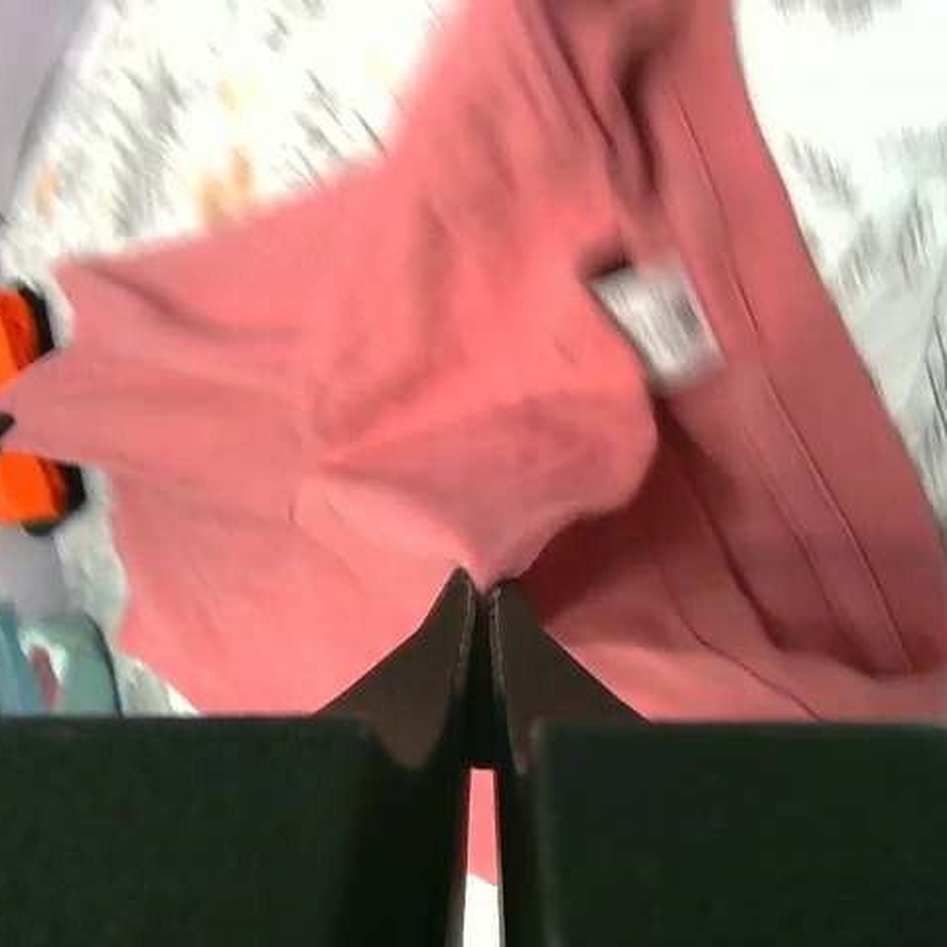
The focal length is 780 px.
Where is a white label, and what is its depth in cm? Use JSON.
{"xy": [659, 326], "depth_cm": 19.4}
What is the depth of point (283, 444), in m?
0.368
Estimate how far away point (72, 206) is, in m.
0.604
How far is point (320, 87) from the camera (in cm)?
30.6
